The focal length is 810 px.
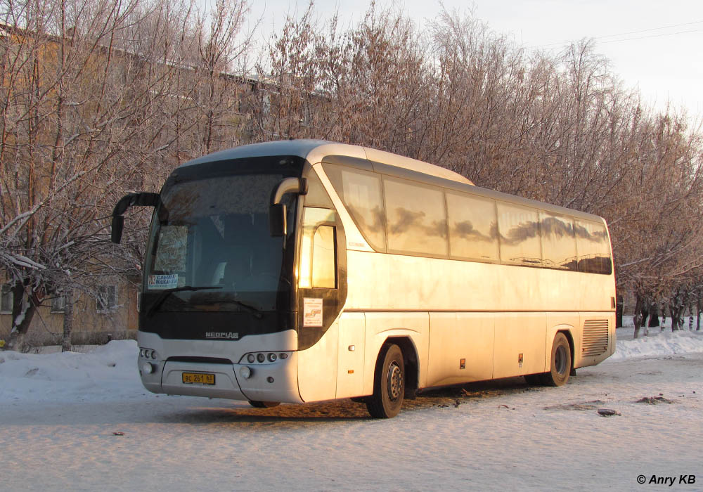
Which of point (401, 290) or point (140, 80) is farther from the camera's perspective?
point (140, 80)

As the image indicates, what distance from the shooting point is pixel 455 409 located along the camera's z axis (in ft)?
40.9

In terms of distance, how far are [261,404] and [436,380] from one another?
2682mm

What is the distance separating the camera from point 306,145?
10.6m

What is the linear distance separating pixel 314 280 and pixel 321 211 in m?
0.90

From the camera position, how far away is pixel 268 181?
10.3 m

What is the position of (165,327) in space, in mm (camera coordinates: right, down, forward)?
(-2392, 1054, 10414)

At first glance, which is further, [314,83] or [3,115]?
[314,83]

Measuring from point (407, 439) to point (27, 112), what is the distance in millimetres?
9698

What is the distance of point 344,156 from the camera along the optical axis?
36.1 feet

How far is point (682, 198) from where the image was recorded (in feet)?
101

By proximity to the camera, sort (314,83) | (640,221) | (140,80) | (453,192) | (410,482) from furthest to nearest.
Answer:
(640,221)
(314,83)
(140,80)
(453,192)
(410,482)

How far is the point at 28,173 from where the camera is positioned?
15.9 meters

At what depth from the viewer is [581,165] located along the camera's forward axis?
28250mm

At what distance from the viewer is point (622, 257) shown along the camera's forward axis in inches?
1163

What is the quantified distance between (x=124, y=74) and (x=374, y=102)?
249 inches

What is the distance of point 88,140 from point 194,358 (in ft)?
22.2

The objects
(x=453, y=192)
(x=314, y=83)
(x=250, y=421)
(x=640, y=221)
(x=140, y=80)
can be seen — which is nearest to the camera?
(x=250, y=421)

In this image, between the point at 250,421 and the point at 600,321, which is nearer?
the point at 250,421

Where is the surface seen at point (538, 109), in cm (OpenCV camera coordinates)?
(600, -436, 2594)

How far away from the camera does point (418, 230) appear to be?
12.1 m

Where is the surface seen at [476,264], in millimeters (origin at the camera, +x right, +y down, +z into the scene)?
(2101, 312, 13555)

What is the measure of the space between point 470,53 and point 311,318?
18.9m
